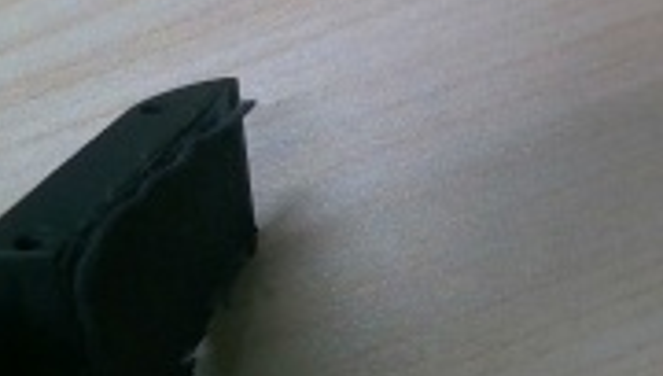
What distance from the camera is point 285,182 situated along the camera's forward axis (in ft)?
0.398

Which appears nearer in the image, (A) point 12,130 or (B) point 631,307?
(B) point 631,307

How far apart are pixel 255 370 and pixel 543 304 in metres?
0.039

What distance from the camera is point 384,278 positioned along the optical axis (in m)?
0.115

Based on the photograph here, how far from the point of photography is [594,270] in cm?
10.9

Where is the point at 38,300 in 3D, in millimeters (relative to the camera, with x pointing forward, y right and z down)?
(70, -22, 8)

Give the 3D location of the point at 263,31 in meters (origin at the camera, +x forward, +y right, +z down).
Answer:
(0.130, -0.010, -0.025)

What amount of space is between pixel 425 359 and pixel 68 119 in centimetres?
6.4

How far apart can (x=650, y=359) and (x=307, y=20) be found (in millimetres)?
72

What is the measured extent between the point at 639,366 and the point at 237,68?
0.074 m

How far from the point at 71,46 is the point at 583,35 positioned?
80 millimetres

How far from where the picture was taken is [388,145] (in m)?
0.120

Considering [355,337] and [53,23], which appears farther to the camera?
[53,23]

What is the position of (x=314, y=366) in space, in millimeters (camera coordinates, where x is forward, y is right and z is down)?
(113, -2, 24)

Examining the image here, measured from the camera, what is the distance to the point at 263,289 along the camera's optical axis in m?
0.118

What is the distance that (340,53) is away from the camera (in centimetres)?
12.6

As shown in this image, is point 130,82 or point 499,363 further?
point 130,82

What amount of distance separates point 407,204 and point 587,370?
0.034 metres

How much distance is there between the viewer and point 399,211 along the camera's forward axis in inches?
4.61

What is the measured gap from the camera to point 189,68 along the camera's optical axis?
0.130 meters

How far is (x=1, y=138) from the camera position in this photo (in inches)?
5.15
